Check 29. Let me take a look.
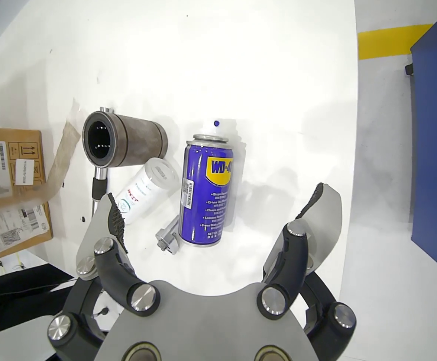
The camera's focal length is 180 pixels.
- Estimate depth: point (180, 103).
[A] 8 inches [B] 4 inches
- A
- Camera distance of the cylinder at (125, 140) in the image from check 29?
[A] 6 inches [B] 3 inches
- A
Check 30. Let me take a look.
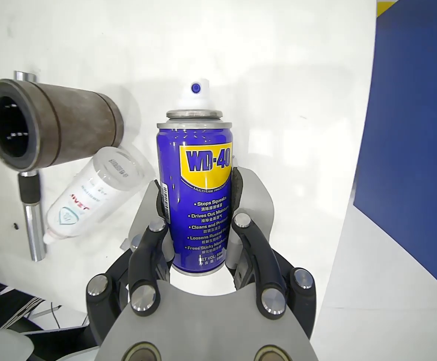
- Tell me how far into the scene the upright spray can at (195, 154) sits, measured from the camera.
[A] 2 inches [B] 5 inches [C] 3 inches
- C
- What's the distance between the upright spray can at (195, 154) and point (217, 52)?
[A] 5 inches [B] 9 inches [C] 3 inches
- C
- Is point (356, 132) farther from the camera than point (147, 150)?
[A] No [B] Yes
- A
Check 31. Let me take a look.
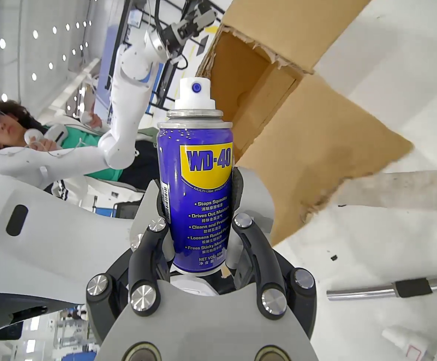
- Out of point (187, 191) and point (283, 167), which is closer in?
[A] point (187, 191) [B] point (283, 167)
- A
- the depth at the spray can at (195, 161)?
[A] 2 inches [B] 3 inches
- B
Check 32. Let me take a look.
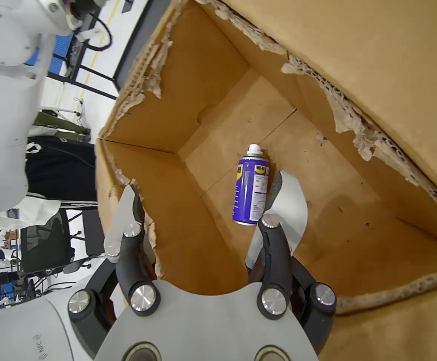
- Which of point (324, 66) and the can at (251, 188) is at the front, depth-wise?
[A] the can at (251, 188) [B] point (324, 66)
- B
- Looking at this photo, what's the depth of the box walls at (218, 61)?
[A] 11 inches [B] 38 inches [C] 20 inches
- A
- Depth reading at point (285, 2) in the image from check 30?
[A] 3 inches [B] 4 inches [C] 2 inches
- B
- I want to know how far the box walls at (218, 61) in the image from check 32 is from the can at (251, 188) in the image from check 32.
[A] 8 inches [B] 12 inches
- A
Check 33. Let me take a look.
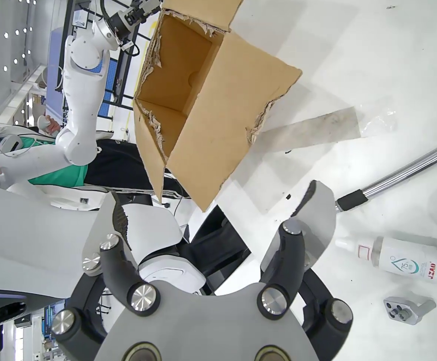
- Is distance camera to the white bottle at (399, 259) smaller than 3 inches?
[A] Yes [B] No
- B
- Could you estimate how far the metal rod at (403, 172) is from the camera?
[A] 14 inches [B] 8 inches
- B
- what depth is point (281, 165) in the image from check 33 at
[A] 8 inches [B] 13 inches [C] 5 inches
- B
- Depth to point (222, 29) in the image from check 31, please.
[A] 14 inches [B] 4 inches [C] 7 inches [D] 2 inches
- A
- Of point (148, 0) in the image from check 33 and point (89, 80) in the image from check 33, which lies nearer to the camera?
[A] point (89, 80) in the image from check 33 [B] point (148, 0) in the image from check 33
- B
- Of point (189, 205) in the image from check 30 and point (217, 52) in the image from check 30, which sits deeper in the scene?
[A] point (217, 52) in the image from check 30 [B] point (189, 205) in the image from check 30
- A
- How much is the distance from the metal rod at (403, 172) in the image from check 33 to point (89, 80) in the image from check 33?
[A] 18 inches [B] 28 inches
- B
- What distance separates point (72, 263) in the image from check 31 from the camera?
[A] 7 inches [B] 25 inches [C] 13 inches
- C
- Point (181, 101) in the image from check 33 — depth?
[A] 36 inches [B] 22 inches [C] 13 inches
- B
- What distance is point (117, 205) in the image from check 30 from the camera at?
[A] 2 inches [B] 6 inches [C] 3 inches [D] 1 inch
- B
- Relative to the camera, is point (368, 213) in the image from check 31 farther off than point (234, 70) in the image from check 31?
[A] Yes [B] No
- B
